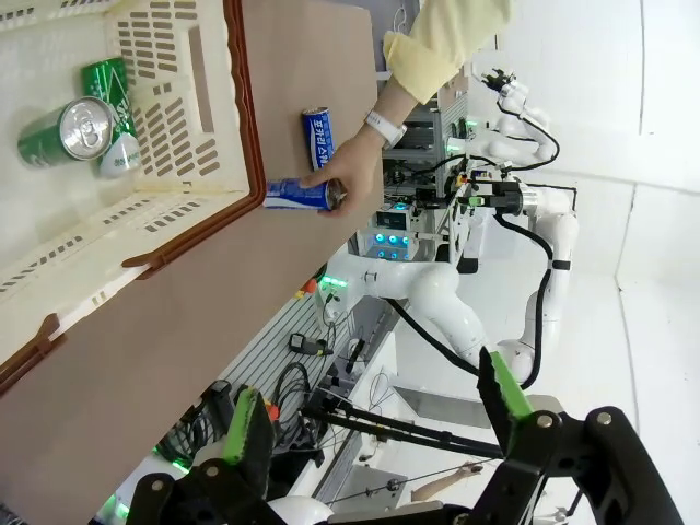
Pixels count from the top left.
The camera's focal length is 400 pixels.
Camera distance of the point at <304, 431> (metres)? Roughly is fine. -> 1.15
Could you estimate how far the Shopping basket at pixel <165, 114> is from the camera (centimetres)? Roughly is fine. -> 36
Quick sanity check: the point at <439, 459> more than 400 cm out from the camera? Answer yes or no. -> no
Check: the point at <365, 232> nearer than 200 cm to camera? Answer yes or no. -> no
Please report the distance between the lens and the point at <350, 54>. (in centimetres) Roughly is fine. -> 88
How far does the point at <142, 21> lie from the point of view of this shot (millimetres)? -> 315
